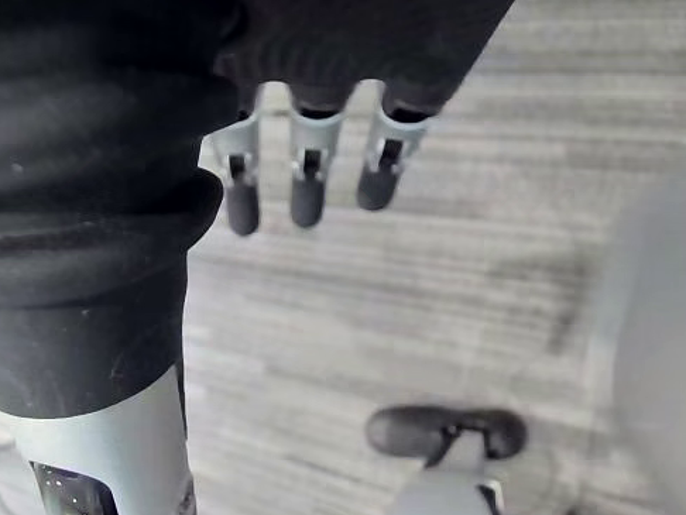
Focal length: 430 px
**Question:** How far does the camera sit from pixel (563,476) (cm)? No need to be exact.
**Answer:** 53 centimeters

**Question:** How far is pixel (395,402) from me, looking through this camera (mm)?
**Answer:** 575 millimeters

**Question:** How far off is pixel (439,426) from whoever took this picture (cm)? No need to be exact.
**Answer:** 56 centimeters

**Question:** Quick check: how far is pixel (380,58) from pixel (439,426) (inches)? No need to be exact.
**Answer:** 22 inches

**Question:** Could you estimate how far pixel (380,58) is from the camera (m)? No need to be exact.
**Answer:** 0.09 meters

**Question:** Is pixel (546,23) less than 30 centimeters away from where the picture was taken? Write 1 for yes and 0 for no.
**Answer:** 0

